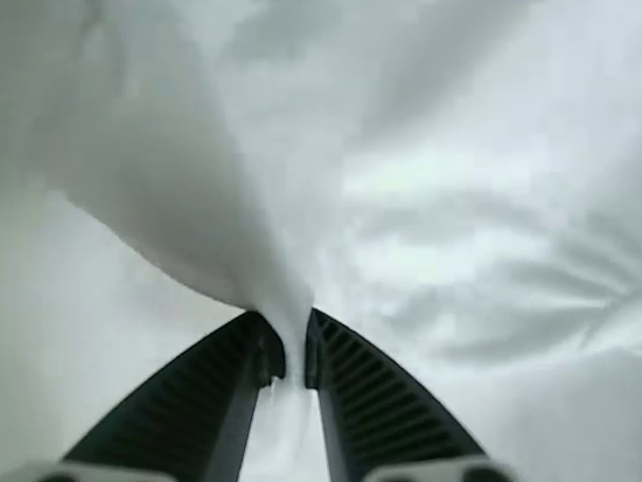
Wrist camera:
**Question:** From the camera's point of view, which is nearer: the surface at (44, 224) or the surface at (188, 410)?
**Answer:** surface at (188, 410)

**Question:** Where along the depth axis is the white shirt @ (421, 200), counting from the camera (m)? Leave out the unit.
**Answer:** 0.149

**Question:** The surface at (390, 174): more than 0.4 m from the lens or not? Answer yes or no.
**Answer:** no

**Question:** Does the surface at (327, 238) appear deeper in the image than the surface at (523, 414)? Answer yes or no.
**Answer:** no

**Question:** Roughly how far is the white shirt @ (421, 200) from the surface at (523, 414) in the actual scene (m)? Leave out the unit.
**Answer:** 0.090

**Question:** Guess how far the surface at (523, 251) is from the lens. Use m. Leave out the unit.
**Answer:** 0.157

**Question:** Less than 0.14 m between the lens and the surface at (333, 371)? Answer yes or no.
**Answer:** yes

**Question:** Work out how far the surface at (327, 238) is from the surface at (333, 371). Use m. Leave out the unit.
**Answer:** 0.052

